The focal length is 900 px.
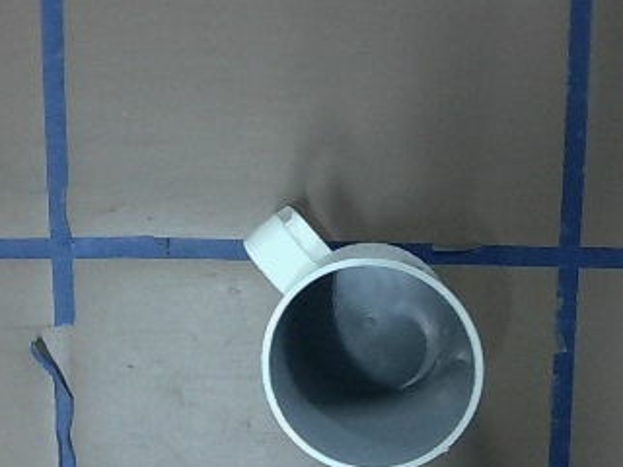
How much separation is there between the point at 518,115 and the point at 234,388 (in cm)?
18.6

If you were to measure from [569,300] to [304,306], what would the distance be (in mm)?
125

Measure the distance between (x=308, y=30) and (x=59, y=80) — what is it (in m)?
0.118

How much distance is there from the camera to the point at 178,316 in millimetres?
434

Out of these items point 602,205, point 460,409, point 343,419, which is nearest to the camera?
point 460,409

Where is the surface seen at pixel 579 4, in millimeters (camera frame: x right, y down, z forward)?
(121, -103, 412)

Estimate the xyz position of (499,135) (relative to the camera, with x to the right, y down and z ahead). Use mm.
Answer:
(87, -45, 418)

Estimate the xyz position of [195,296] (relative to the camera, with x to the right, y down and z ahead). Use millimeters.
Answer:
(-55, 30, 433)

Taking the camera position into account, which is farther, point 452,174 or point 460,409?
point 452,174

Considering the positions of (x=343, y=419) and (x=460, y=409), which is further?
(x=343, y=419)

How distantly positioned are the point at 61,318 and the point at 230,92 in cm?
13.5

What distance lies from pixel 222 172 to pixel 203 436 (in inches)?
5.08

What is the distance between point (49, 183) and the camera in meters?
0.432

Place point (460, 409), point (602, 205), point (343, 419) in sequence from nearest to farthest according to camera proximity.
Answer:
point (460, 409), point (343, 419), point (602, 205)

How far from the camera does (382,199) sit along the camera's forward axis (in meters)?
0.424

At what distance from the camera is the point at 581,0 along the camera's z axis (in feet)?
1.351

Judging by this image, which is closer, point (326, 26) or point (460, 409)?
point (460, 409)

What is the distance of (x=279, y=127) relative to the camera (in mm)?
424

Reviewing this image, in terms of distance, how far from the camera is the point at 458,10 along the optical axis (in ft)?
1.362

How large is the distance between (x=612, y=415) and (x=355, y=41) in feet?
0.706

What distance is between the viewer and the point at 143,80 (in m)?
0.426

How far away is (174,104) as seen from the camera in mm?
426

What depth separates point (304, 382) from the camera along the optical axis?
0.404 metres
